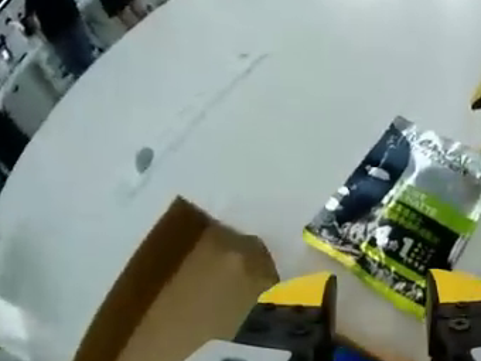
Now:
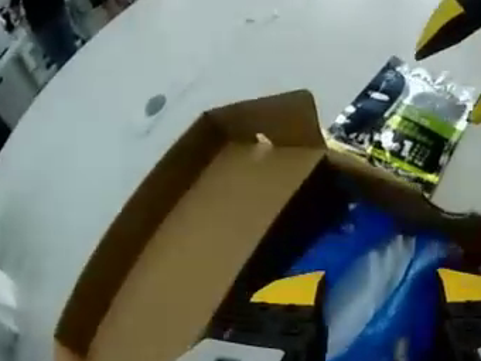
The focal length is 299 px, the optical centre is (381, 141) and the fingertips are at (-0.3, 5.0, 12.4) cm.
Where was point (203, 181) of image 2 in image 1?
[187, 267]
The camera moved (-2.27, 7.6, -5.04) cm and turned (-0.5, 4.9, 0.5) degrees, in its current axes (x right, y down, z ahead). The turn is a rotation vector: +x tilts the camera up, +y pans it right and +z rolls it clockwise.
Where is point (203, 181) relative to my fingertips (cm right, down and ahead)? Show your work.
Same point in image 1: (187, 267)
Lens distortion: too large to triangulate
Depth by eye ≈ 23.2 cm
Right of the camera ≈ -16.0 cm
Down from the camera ≈ 3.6 cm
From the fingertips = (right, down, depth) - fingertips = (-16.0, 3.6, 23.2) - (-0.3, 5.0, 12.4) = (-15.7, -1.4, 10.8) cm
If I closed now, would that point be between the fingertips? no
